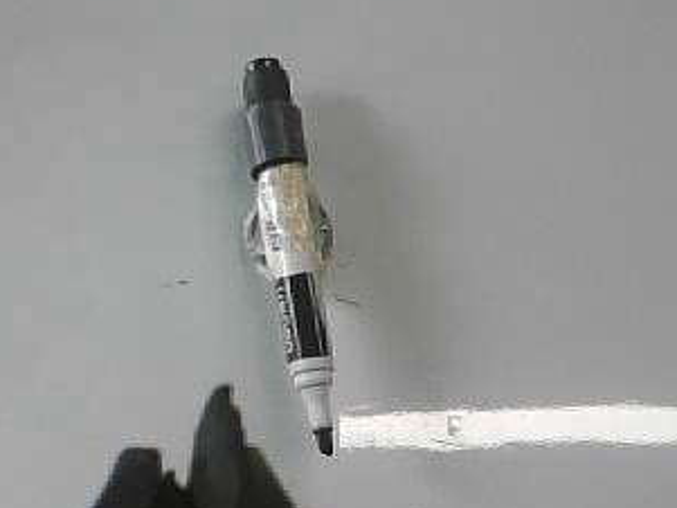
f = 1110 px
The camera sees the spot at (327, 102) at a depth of 15.8 inches.
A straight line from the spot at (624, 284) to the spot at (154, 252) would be 6.4 inches long.
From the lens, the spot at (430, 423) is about 15.0 inches away.
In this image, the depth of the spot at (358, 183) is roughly 15.8 inches.
